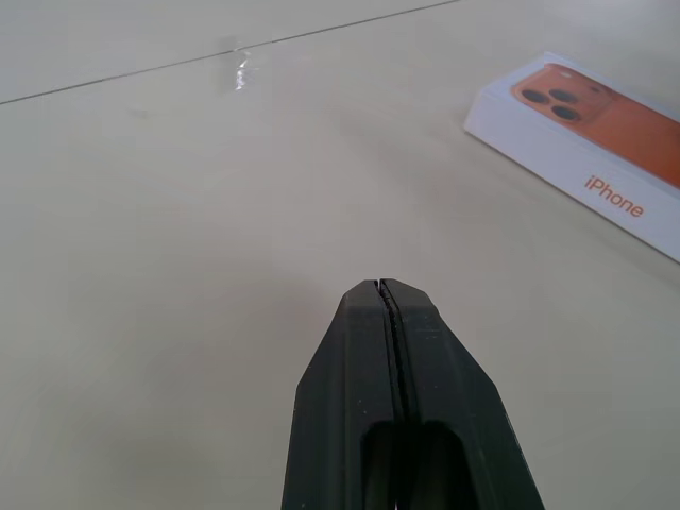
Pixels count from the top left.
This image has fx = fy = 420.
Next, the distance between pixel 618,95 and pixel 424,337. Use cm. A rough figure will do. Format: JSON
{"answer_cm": 27}
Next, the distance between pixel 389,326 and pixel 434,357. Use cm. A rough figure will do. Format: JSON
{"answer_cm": 1}
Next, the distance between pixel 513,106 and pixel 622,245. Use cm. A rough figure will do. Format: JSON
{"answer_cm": 9}
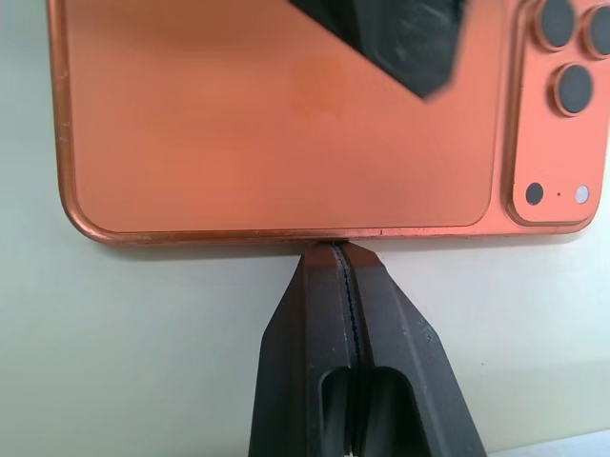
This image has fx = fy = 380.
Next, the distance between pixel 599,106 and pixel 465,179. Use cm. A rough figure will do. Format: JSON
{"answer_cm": 5}
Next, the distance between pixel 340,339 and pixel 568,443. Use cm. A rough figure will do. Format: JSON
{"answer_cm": 11}
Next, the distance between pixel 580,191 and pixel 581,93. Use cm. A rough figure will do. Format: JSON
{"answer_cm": 3}
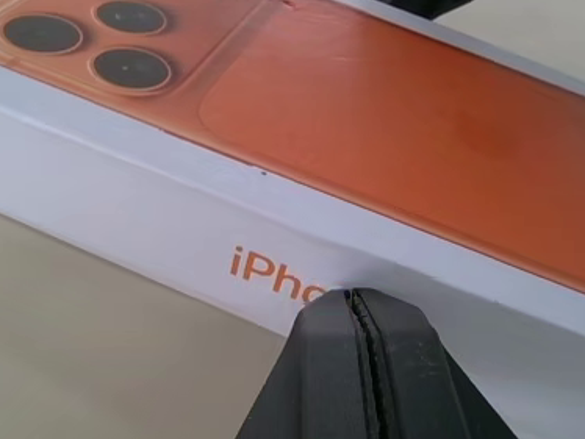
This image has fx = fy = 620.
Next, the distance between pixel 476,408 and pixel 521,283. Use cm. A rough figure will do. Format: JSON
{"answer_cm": 4}
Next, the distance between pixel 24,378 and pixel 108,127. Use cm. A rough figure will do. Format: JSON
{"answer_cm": 5}
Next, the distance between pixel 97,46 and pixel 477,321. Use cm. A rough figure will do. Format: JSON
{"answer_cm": 9}
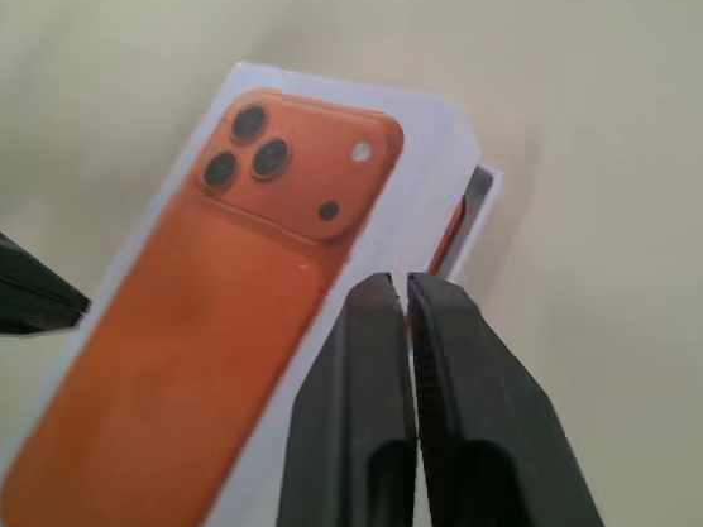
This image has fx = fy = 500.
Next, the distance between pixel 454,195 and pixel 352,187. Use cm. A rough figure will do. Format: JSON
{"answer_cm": 3}
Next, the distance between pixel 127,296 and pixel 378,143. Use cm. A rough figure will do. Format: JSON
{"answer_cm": 9}
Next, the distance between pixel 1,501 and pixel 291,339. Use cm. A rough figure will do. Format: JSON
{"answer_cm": 10}
